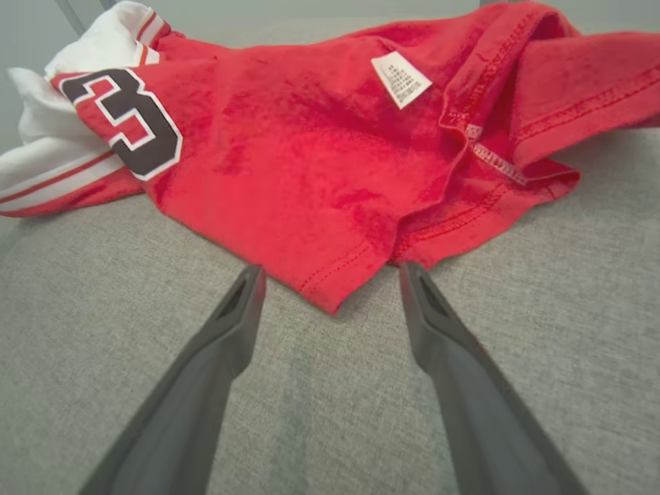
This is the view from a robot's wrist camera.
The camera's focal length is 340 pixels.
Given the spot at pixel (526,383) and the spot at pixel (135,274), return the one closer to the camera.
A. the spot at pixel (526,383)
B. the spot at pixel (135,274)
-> A
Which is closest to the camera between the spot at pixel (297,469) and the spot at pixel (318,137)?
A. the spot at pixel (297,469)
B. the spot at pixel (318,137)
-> A
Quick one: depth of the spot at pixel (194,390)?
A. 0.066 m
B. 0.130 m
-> A
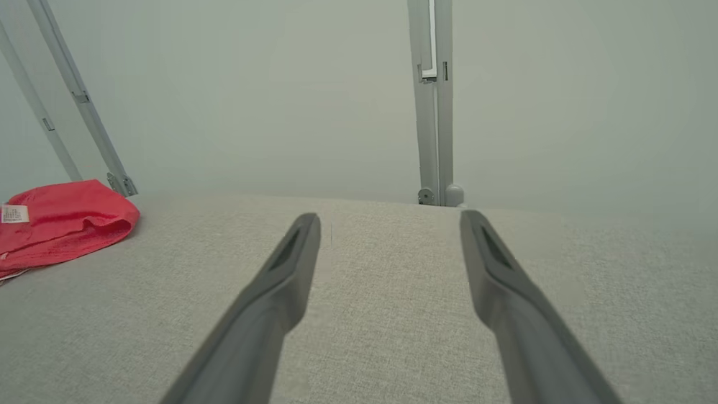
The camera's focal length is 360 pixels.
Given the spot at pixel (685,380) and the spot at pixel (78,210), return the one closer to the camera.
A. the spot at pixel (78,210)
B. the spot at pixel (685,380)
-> B
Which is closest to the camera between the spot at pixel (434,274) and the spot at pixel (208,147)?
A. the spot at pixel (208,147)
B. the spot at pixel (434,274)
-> B
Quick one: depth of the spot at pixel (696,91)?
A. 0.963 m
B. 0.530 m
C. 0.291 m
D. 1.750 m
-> B
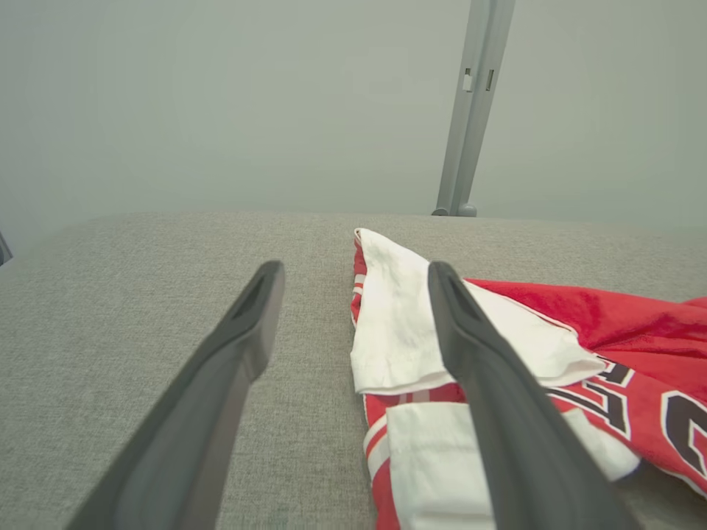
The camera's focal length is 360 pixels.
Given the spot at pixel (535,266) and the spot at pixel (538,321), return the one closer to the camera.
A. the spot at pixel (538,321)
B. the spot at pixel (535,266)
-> A
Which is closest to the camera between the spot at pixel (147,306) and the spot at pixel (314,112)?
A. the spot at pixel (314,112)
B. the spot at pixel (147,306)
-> B
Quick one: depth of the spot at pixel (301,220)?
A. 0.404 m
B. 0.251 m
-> A
